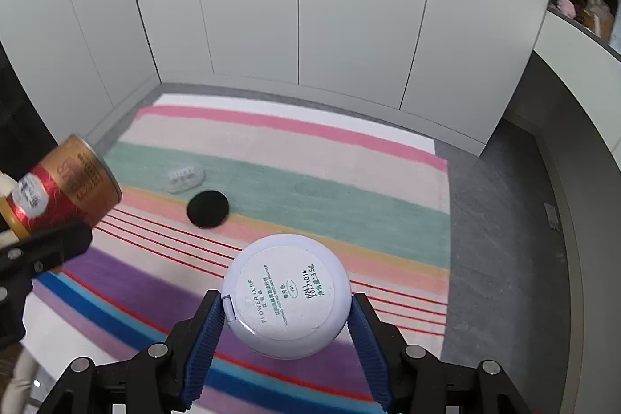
Operator: Relative to the white round compact @ (x=286, y=296), where is the black round disc @ (x=207, y=209) along the camera's left/right, up/down and forward/back axes?
A. right: 3.7 inches, up: 2.0 inches and forward: 8.8 inches
B. left: 3.7 inches, down: 2.0 inches and forward: 8.8 inches
C. right: 3.7 inches, down: 2.0 inches and forward: 8.8 inches
D. left: 3.7 inches, up: 2.0 inches and forward: 8.8 inches
Robot: D
Operator: Considering the gripper fingers open to 4 inches, is the black round disc narrow enough to fit between them?
A. No
B. Yes
Robot: B
